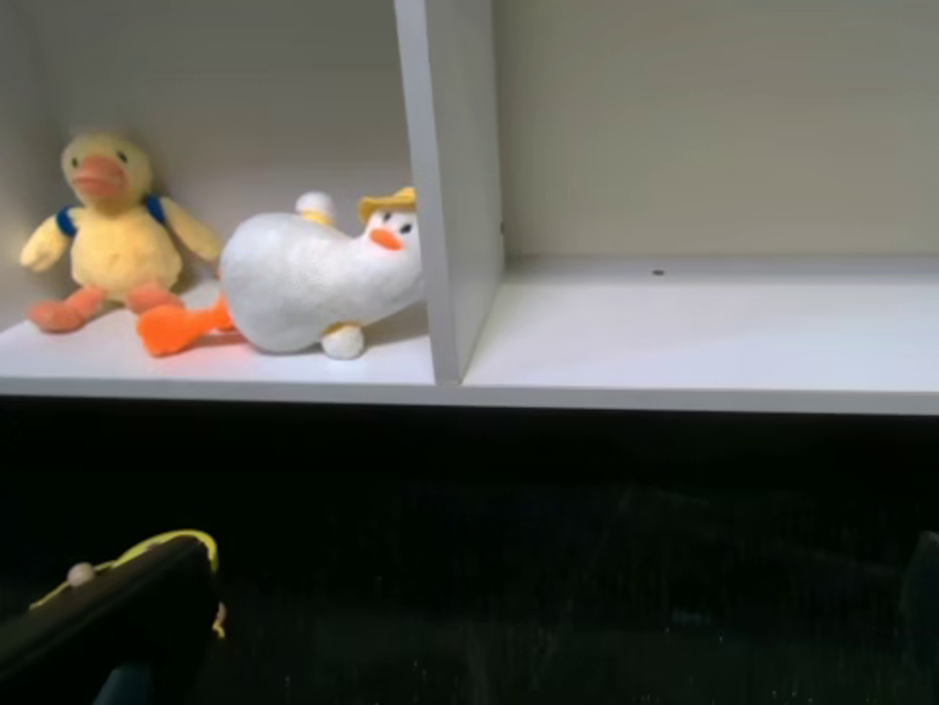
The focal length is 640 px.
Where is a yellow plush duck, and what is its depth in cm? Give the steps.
Position in the image: (112, 232)
Edges: (43, 330), (150, 191)
Size in pixels = √((150 - 43)² + (330 - 191)²) = 175 px
Actual size ≈ 11.5 cm
Distance = focal length × actual size / size in pixels = 640 × 11.5 / 175 = 42.1 cm
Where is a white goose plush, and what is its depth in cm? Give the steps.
Position in the image: (315, 282)
Edges: (274, 214), (282, 351)
Size in pixels = √((282 - 274)² + (351 - 214)²) = 137 px
Actual size ≈ 7.4 cm
Distance = focal length × actual size / size in pixels = 640 × 7.4 / 137 = 34.6 cm
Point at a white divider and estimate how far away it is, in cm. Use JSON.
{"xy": [468, 282], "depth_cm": 34.1}
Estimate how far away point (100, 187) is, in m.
0.403
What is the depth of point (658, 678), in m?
0.273
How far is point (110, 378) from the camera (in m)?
0.344
